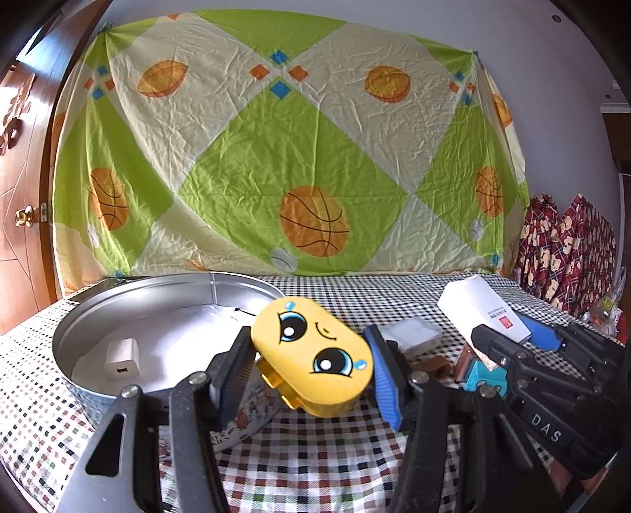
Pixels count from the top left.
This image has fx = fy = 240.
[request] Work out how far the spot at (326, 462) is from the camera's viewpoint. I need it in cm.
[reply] 12.8 cm or so.
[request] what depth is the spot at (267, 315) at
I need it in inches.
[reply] Looks like 4.5 in.
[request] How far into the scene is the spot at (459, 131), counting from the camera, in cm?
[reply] Maybe 50.2 cm.
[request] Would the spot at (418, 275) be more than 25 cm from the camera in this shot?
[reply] Yep
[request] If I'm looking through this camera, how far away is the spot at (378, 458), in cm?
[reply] 12.8 cm.
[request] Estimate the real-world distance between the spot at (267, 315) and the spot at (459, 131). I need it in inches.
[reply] It's about 28.6 in.
